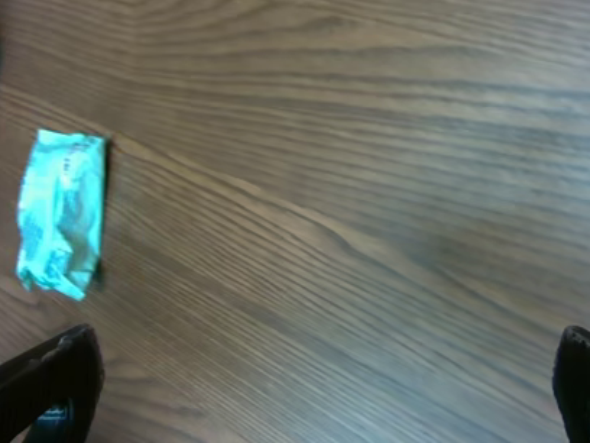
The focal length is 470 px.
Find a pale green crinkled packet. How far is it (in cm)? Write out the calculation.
Location: (61, 199)
Opposite edges: (54, 288), (66, 135)
Apparent size = sqrt((66 - 54)^2 + (288 - 135)^2) = 153 px
True size: about 12.0 cm
Depth = focal length * true size / apparent size = 470 * 12.0 / 153 = 36.9 cm
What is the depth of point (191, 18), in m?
0.334
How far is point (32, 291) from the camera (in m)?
0.403
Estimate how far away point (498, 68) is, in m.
0.250
